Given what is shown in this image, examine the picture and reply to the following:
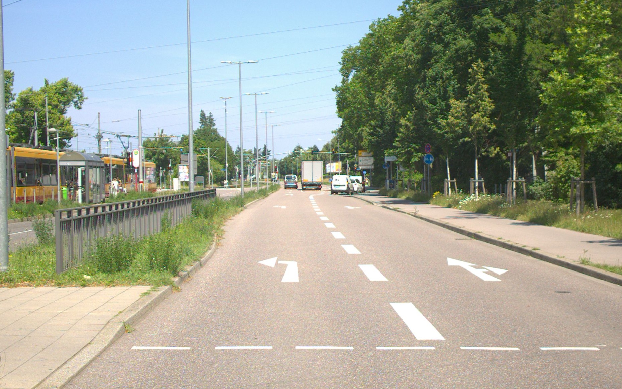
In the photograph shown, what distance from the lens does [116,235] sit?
1891 centimetres

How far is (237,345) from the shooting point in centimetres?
1027

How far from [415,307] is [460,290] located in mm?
2305

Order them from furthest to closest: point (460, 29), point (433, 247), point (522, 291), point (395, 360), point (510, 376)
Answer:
point (460, 29) → point (433, 247) → point (522, 291) → point (395, 360) → point (510, 376)

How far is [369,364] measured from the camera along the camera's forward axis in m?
9.32

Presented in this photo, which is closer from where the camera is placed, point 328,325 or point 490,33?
point 328,325

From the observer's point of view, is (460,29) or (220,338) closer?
(220,338)

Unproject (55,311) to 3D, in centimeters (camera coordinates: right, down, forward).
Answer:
(-265, 120, 1192)

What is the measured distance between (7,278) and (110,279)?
1439 millimetres

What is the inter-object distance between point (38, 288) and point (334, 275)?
492 centimetres

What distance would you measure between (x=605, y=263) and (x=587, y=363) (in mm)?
9334

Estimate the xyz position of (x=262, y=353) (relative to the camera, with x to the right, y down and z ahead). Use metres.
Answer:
(-0.41, 1.34, 9.74)

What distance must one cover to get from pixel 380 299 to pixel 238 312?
2156 millimetres

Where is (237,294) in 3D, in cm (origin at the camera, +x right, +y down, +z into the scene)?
(-94, 127, 1467)

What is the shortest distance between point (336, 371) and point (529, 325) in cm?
353

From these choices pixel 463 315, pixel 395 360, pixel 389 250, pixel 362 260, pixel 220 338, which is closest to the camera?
pixel 395 360

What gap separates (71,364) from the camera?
8.86 m

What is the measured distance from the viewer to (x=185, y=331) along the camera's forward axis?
36.6 ft

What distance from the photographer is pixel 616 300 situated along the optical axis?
14.1m

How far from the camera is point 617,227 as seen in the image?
2645 centimetres

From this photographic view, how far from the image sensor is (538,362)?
9370 millimetres

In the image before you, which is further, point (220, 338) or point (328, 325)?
point (328, 325)

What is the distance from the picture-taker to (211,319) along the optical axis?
39.7 feet
